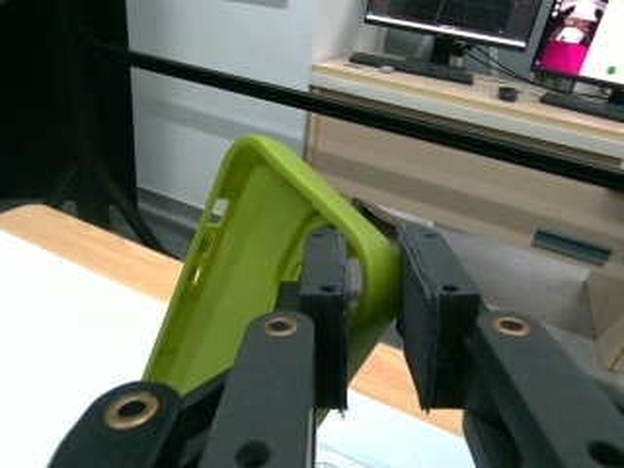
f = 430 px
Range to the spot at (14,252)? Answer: 54.1 centimeters.
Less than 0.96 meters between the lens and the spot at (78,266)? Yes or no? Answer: Yes.
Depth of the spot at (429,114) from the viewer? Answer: 122.7 centimeters.
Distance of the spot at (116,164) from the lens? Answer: 160.1 centimeters.
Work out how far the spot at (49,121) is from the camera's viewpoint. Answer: 146.9 centimeters.
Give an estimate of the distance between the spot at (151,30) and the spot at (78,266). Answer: 129.7 centimeters.
